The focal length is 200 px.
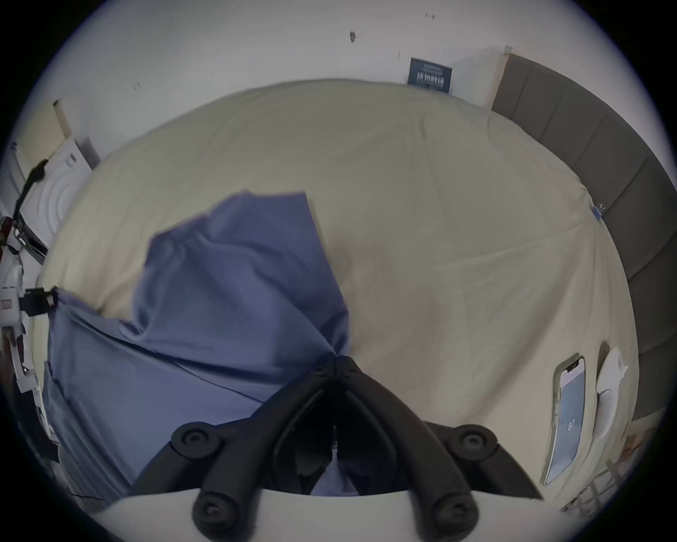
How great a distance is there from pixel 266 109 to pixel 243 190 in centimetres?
29.6

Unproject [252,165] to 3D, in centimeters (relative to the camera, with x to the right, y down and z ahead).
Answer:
(-10.5, -12.9, 21.0)

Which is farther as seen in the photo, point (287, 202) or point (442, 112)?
point (442, 112)

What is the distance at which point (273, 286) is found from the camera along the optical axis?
0.138 metres

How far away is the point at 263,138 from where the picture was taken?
0.799ft

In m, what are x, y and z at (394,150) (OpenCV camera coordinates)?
(0.071, -0.153, 0.220)

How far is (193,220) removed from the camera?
16.9 cm

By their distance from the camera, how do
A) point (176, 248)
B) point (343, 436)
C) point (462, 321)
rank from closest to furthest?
point (343, 436)
point (462, 321)
point (176, 248)

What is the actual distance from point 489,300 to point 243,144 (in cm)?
35.8

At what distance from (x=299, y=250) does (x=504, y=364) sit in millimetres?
188

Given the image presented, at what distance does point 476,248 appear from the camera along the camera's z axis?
156mm

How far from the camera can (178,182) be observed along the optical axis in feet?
0.684

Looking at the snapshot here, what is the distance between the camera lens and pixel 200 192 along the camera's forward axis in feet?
0.634

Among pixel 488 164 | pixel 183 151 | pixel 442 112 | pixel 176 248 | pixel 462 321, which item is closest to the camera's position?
pixel 462 321

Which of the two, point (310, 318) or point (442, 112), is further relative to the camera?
point (442, 112)

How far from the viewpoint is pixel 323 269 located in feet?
0.477

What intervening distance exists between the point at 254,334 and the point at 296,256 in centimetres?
6.5

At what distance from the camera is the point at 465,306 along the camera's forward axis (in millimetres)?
134

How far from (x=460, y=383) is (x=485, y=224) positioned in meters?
0.154

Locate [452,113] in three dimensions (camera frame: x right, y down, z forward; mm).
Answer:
(266, -367, 320)

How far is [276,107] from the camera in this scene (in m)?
0.318

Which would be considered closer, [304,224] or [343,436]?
[343,436]

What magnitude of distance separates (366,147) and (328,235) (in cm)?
14.8
